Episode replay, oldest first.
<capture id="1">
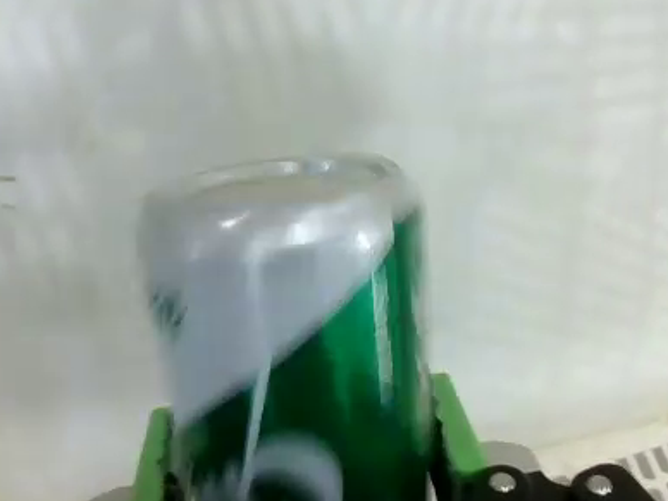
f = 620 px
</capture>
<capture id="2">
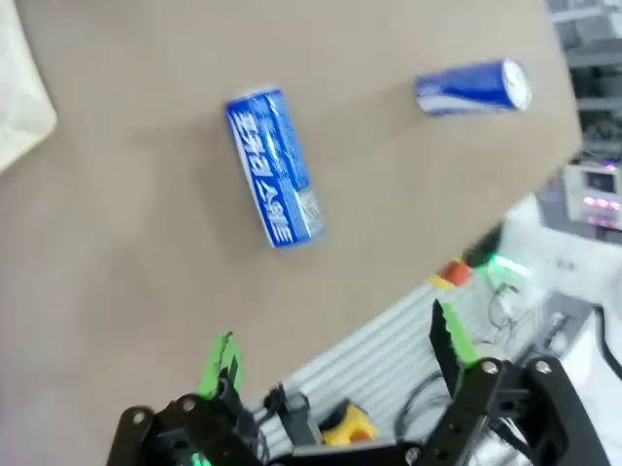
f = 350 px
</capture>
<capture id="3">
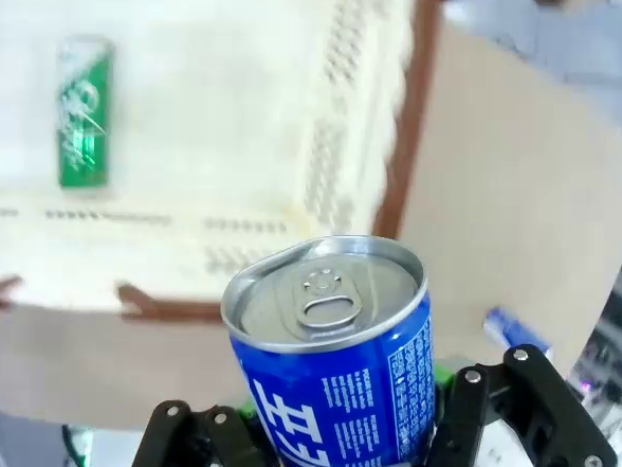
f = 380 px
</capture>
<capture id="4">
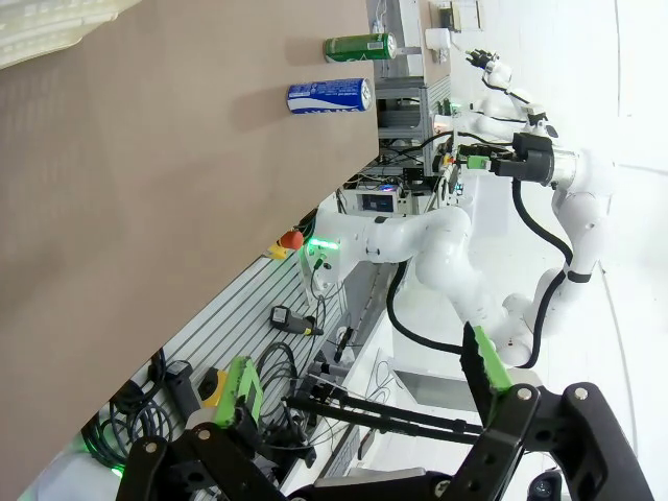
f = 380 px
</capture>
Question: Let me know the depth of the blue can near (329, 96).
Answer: 55.1 cm

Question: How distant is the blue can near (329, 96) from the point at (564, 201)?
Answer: 47.6 cm

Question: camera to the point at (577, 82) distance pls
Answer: 316.8 cm

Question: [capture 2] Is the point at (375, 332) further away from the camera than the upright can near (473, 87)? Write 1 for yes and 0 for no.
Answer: 1

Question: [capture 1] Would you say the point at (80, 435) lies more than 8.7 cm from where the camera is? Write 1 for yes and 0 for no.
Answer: 1

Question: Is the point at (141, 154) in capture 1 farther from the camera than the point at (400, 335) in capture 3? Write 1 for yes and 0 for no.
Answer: 1

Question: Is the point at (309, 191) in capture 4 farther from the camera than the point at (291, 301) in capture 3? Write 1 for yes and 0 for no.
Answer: 1

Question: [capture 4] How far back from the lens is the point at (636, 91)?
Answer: 283.7 cm

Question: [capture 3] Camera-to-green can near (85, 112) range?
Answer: 29.3 cm

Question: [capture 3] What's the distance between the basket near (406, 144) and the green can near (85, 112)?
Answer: 27.9 cm

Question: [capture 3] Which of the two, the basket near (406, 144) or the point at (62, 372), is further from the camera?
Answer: the point at (62, 372)

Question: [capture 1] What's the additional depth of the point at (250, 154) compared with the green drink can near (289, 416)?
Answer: 10.3 cm

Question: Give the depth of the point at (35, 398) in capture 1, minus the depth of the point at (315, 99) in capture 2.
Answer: -12.3 cm

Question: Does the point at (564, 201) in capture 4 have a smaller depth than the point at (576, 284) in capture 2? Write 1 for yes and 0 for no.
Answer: 0

